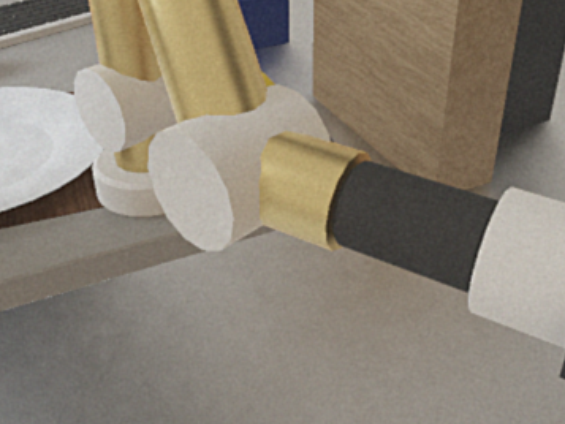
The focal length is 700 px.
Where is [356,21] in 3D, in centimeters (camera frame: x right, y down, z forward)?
(23.0, -58.9, 211.3)

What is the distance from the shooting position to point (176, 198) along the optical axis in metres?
0.390

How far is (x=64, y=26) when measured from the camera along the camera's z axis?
975 mm

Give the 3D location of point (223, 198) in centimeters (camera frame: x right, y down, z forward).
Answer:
(-3.0, -0.7, 35.5)

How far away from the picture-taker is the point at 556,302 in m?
0.295

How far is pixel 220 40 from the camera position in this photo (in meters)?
0.379

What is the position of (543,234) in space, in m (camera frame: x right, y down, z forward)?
(0.114, 0.010, 0.300)

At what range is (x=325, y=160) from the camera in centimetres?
35.4

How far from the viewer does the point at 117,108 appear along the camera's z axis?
21.25 inches

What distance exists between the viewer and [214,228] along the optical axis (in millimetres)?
374

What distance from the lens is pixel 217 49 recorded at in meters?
0.377

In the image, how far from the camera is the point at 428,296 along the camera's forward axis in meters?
1.652
